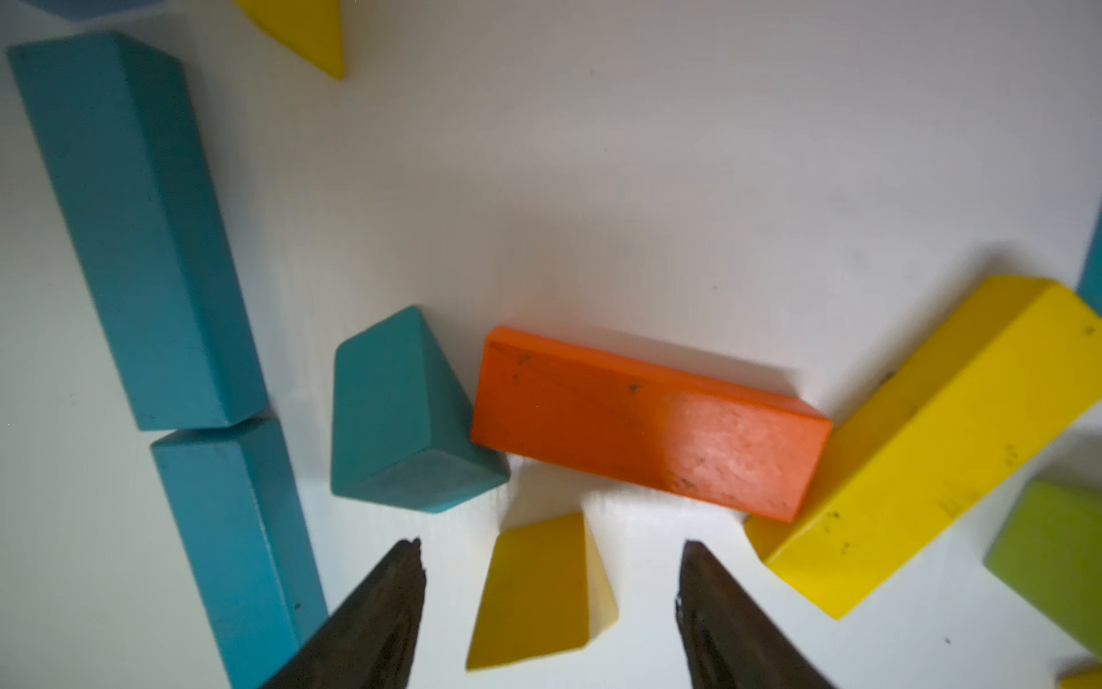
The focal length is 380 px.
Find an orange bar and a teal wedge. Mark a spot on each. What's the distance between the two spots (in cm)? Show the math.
Orange bar: at (645, 422), depth ~ 9.7 cm
Teal wedge: at (399, 412), depth ~ 9.3 cm
Gap across the image ~ 6.1 cm
Depth gap = 9.7 - 9.3 = 0.4 cm
Total distance = sqrt(gap across the image**2 + depth gap**2) = sqrt(6.1**2 + 0.4**2) = 6.1 cm
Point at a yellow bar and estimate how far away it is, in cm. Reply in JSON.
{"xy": [931, 441], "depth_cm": 9.3}
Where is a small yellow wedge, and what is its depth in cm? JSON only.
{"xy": [537, 596], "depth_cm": 9.4}
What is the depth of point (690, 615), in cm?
8.8
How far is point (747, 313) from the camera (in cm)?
10.1
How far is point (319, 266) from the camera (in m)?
0.107
